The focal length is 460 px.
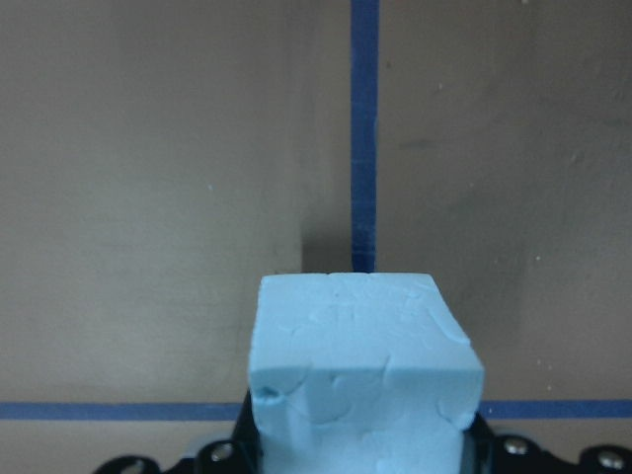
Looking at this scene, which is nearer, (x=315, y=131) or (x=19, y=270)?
(x=315, y=131)

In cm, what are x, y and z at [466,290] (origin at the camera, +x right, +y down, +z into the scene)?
(6.3, 2.3, 19.4)

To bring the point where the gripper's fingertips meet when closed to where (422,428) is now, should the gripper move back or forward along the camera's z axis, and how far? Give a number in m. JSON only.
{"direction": "back", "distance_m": 0.045}

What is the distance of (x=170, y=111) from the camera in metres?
0.175

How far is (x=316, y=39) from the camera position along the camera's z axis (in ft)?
0.547

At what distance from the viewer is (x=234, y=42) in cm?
16.8

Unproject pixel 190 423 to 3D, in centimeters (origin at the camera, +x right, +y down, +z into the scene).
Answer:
(-6.0, 8.8, 21.7)

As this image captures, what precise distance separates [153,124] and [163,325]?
8.6 centimetres

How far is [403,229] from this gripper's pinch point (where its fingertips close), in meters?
0.070

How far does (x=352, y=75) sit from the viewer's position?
0.557 ft

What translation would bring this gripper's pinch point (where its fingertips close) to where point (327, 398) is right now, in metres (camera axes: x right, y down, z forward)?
(-0.009, -0.017, -0.045)

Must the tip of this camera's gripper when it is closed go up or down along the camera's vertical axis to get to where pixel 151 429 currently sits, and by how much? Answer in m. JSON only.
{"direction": "down", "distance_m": 0.034}

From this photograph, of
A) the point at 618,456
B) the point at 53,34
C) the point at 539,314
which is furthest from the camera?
the point at 539,314

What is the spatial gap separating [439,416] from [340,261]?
0.286 feet

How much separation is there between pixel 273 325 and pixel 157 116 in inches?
3.89

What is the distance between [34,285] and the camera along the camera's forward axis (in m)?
0.199

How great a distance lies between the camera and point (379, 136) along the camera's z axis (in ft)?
0.577

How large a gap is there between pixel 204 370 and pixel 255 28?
0.477ft

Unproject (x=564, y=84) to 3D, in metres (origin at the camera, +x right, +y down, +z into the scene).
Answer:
(0.091, -0.056, 0.169)

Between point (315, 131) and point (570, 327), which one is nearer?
point (315, 131)

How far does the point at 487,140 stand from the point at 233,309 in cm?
12.4

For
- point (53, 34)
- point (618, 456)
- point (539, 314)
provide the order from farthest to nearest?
point (539, 314) > point (53, 34) > point (618, 456)

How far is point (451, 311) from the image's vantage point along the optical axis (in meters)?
0.197

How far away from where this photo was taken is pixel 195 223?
18.8 cm

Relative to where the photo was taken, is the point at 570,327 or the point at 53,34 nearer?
the point at 53,34

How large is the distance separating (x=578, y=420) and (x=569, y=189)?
0.360ft

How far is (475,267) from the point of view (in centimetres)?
19.0
